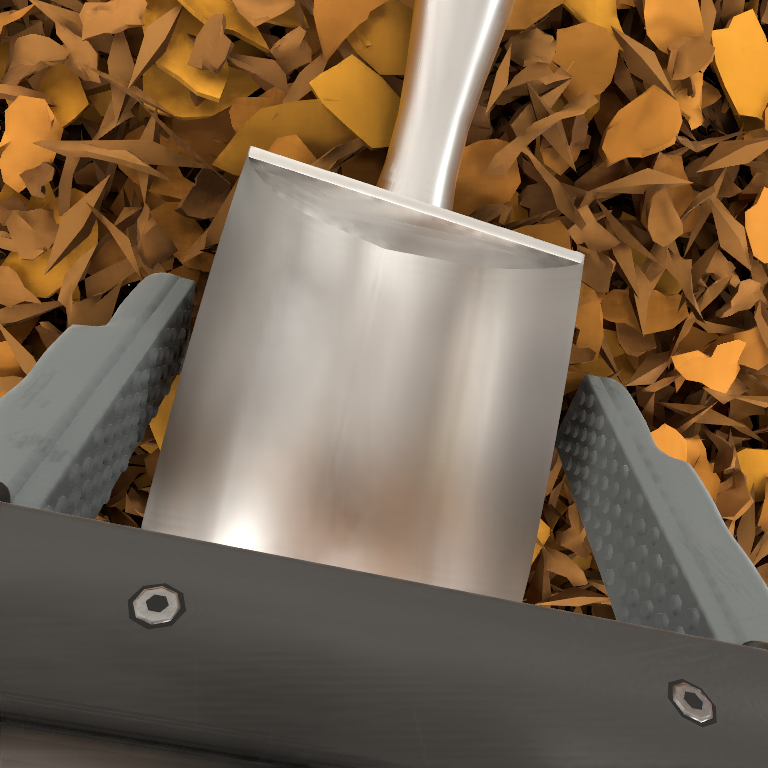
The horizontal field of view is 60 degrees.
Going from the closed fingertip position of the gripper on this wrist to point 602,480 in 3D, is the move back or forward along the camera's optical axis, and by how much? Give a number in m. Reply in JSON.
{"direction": "back", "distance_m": 0.022}

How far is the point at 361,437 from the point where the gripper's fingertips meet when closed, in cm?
1.8

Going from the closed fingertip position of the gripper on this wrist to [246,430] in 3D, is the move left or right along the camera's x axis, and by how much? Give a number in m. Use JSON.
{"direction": "left", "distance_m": 0.030}

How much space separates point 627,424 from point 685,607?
0.045 metres

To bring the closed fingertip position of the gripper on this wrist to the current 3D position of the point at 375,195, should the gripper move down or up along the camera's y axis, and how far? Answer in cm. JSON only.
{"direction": "up", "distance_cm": 3.2}

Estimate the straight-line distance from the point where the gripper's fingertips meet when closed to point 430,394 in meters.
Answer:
0.013

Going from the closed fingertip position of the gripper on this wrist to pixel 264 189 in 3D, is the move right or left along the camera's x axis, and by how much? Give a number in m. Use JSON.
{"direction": "left", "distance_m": 0.025}

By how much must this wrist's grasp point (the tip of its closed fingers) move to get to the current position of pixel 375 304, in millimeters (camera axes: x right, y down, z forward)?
(-3, -15, 6)

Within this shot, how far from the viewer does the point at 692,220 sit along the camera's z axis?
6.59 inches

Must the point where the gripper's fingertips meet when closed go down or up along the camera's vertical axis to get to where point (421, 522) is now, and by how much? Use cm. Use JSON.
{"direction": "down", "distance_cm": 3.6}

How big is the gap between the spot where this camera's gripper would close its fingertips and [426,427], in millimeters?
17

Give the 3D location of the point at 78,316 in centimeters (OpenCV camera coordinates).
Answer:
(-6.9, -1.5, 14.9)

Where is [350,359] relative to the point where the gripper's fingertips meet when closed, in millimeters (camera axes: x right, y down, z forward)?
(-8, -1, 4)

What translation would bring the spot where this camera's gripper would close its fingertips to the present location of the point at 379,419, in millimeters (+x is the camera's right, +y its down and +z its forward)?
(-2, 13, 3)

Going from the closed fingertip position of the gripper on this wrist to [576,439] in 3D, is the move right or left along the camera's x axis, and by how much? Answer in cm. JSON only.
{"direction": "right", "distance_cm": 4.3}

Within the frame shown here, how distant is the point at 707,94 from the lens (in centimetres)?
17.4

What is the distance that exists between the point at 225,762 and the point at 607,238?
0.478ft

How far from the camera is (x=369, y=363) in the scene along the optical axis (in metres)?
0.157

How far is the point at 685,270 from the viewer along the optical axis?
0.163 meters

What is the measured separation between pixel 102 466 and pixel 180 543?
0.152 ft
